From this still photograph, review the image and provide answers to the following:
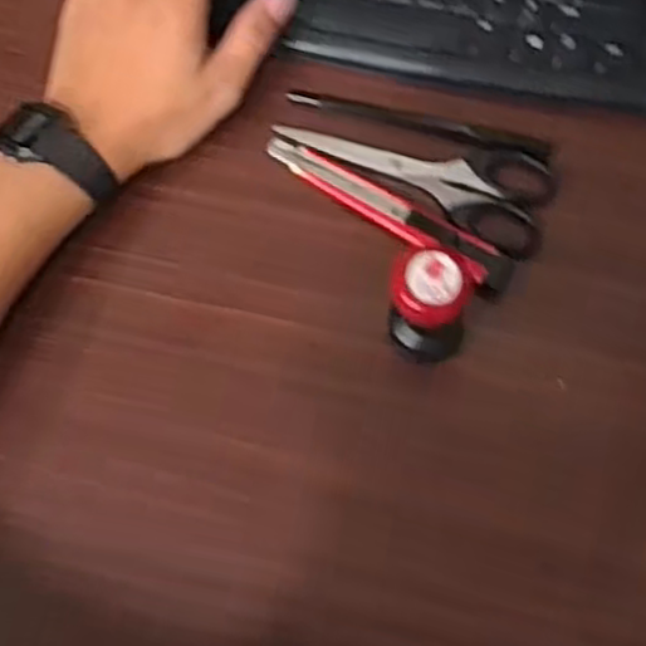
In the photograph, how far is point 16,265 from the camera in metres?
0.451

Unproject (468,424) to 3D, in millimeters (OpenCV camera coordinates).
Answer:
(76, 51, 478)

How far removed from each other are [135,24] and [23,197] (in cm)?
10.5

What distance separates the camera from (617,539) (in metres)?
0.439

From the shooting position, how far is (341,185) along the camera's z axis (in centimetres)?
48.5

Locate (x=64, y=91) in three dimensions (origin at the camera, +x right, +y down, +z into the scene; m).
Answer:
(-0.133, -0.121, 0.471)

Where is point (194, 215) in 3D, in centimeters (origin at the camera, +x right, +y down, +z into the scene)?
(-6.7, -5.8, 48.5)

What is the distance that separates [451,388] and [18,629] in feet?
0.763

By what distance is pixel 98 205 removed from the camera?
18.92 inches

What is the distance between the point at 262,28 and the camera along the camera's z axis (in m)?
0.477

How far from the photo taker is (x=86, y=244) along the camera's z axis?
0.478 meters

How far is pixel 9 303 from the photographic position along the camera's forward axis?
1.509 ft

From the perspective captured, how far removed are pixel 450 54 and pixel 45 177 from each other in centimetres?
22.6

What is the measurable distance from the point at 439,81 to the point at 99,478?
0.274 m

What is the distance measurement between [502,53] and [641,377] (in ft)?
0.633

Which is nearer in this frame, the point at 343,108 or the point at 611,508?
the point at 611,508

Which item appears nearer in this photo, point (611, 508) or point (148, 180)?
point (611, 508)

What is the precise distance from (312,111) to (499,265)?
13.7 centimetres

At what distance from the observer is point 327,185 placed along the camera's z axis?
1.594 ft

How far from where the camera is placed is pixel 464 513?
1.554 feet
